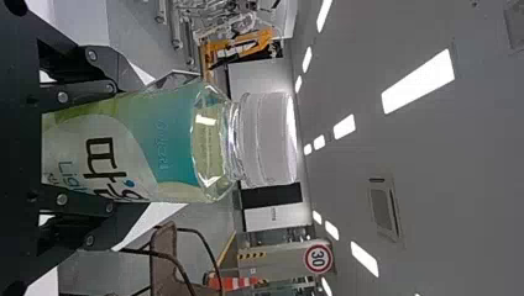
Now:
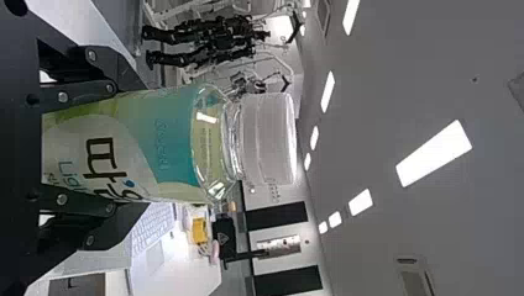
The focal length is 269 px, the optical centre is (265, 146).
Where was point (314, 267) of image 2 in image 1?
[297, 183]
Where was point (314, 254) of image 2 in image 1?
[297, 172]
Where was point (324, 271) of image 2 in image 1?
[305, 187]
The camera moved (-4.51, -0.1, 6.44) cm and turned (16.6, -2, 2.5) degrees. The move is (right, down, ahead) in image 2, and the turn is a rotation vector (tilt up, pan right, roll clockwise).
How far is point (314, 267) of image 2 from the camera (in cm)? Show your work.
Match in image 1: (297, 183)
Lens distortion: small
With the camera's turn undone = (297, 183) rotated by (-16.6, 2, -2.5) degrees = (313, 267)
Disparity in x = 313 − 314 = -1 px, too small to triangulate
Depth ≈ 734.4 cm
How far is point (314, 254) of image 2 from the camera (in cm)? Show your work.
Match in image 1: (297, 172)
Lens distortion: small
With the camera's turn undone = (297, 172) rotated by (-16.6, 2, -2.5) degrees = (312, 254)
Disparity in x = 312 − 314 = -2 px, too small to triangulate
Depth ≈ 741.9 cm
